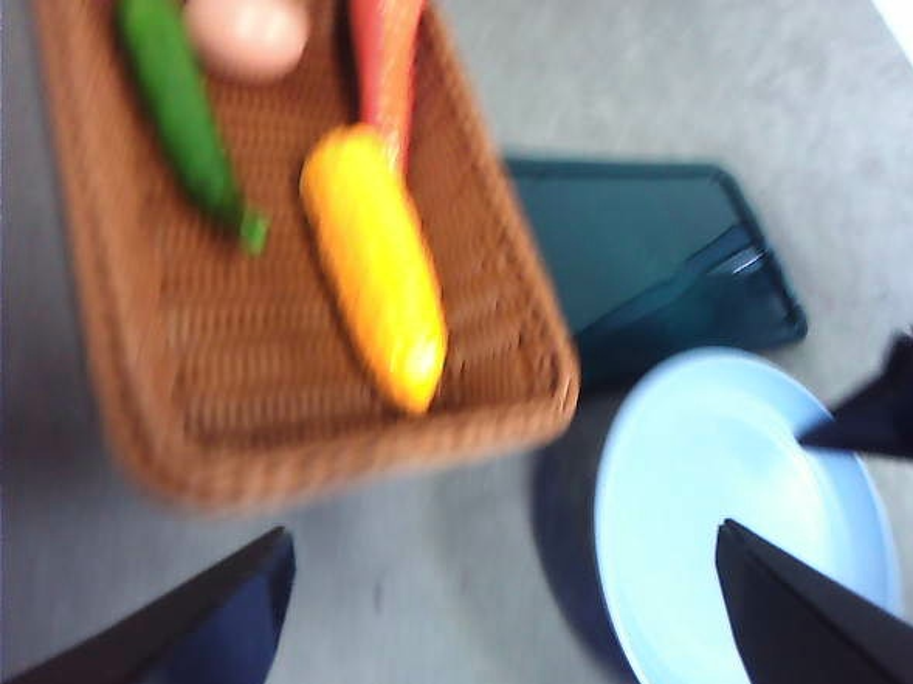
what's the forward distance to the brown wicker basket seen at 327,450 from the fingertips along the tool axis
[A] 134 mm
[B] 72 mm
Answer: [A]
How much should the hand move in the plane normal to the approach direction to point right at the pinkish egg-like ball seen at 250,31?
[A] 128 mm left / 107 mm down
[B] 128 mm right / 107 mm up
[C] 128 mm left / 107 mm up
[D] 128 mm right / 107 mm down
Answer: [C]
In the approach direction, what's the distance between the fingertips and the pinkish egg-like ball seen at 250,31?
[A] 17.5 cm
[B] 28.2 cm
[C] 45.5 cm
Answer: [B]
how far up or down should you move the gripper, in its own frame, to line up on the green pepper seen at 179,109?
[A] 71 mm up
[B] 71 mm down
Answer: [A]
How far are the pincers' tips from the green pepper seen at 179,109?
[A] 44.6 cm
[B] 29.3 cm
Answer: [B]
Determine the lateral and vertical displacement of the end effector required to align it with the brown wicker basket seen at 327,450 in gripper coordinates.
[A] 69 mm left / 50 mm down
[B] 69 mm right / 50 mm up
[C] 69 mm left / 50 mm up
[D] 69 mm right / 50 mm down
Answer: [A]
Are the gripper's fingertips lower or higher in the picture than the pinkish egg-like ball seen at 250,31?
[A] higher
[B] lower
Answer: [B]
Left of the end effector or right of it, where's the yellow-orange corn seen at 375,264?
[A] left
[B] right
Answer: [A]
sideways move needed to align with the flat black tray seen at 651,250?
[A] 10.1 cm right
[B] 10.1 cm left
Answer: [A]
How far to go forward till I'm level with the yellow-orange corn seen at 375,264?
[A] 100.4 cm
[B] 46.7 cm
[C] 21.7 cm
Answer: [C]
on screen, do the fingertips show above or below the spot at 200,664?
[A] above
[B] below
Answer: [A]
